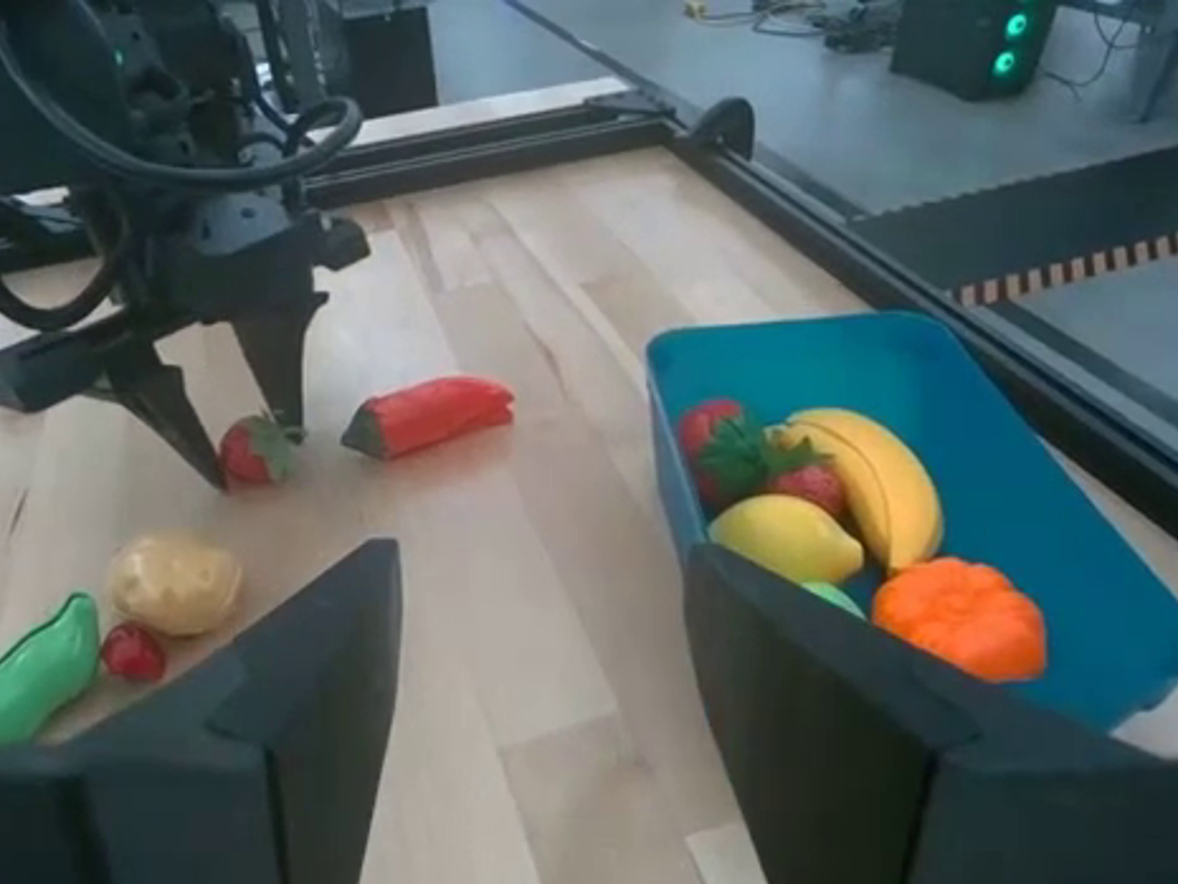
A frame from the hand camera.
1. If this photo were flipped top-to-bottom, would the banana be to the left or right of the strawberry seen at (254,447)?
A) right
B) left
A)
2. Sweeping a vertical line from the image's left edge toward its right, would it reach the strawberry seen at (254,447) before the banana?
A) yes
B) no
A)
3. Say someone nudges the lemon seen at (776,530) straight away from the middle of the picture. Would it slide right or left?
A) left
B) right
B)
